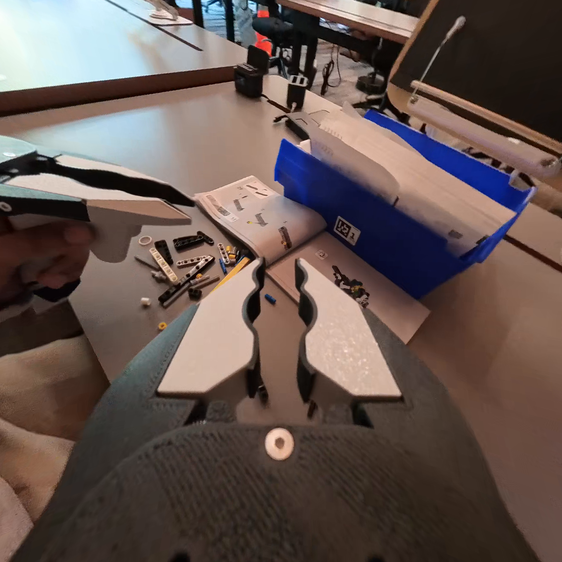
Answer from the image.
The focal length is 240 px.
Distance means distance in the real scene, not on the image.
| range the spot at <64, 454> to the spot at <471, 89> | 0.630 m |
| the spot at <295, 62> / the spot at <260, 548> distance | 2.997 m |
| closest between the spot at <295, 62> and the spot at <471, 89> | the spot at <471, 89> |
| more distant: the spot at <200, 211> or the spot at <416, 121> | the spot at <416, 121> |
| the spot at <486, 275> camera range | 0.359 m |
